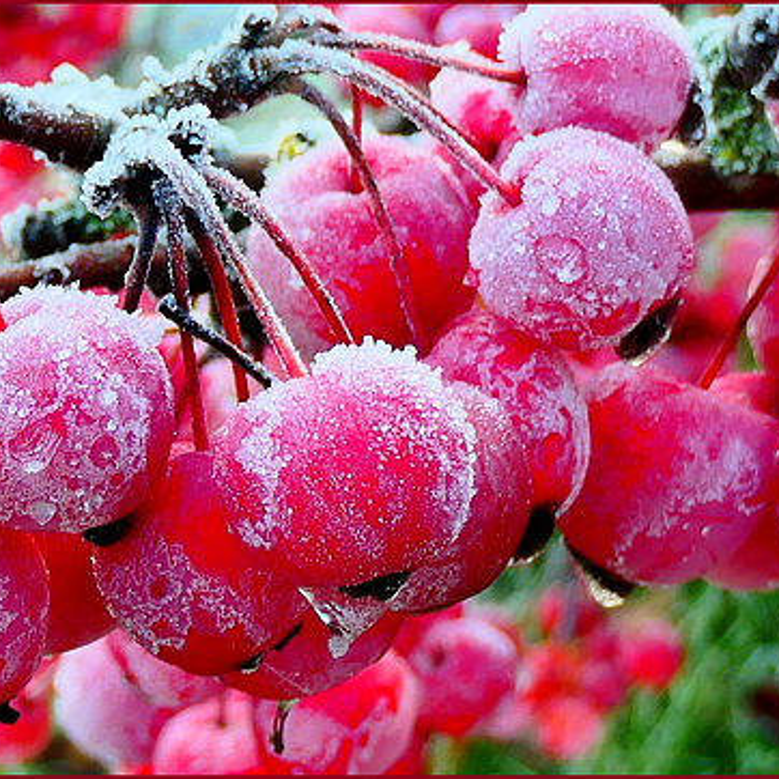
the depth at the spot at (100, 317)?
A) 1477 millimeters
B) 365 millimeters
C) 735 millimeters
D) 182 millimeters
D
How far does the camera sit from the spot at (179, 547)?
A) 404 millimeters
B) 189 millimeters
B
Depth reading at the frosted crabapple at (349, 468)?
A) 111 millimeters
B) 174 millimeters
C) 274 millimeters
B
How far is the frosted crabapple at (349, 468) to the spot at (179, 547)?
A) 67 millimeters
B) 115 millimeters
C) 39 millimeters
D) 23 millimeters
D
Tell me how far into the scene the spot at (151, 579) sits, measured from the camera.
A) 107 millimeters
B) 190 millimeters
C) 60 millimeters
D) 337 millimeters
B
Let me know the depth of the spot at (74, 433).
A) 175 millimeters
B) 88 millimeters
A
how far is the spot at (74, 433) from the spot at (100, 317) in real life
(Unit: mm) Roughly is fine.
13 millimeters.
